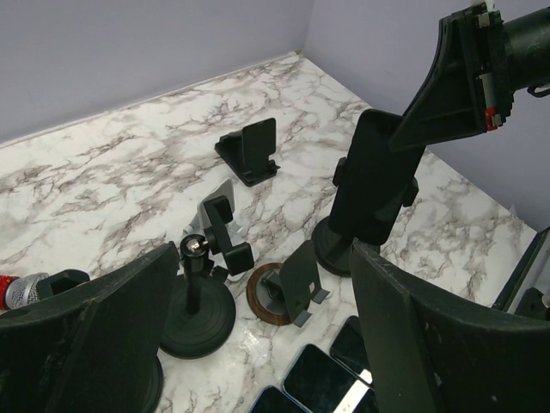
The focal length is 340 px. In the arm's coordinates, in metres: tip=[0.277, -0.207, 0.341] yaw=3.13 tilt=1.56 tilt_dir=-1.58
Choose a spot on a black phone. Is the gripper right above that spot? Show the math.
Black phone: at (271, 400)
Going straight down, the gripper lands at: (218, 397)
Offset right in the picture ≈ 0.062 m
Offset up in the picture ≈ -0.002 m
Picture right, in the arm's axes = (cos(yaw), sin(yaw)) = (cos(3.13), sin(3.13)) = (-1.000, 0.012)
Picture up, in the arm's axes = (-sin(yaw), cos(yaw)) = (-0.012, -1.000)
Move = offset right × picture right + offset up × picture up = 0.062 × (-1.000, 0.012) + (-0.002) × (-0.012, -1.000) = (-0.062, 0.003) m
Target = tip + move = (0.277, -0.207) + (-0.062, 0.003) = (0.215, -0.204) m
Length of the move = √((-0.062)² + 0.003²) = 0.062 m
Lined up (within 0.02 m)? 0.062 ≥ 0.02, so no
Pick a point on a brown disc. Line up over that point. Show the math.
Brown disc: at (271, 318)
Going straight down, the gripper lands at: (218, 397)
Offset right in the picture ≈ 0.062 m
Offset up in the picture ≈ 0.098 m
Picture right, in the arm's axes = (cos(yaw), sin(yaw)) = (cos(3.13), sin(3.13)) = (-1.000, 0.012)
Picture up, in the arm's axes = (-sin(yaw), cos(yaw)) = (-0.012, -1.000)
Move = offset right × picture right + offset up × picture up = 0.062 × (-1.000, 0.012) + 0.098 × (-0.012, -1.000) = (-0.063, -0.097) m
Target = tip + move = (0.277, -0.207) + (-0.063, -0.097) = (0.214, -0.304) m
Length of the move = √((-0.063)² + (-0.097)²) = 0.116 m
Lined up already (within 0.02 m)? 0.116 ≥ 0.02, so no
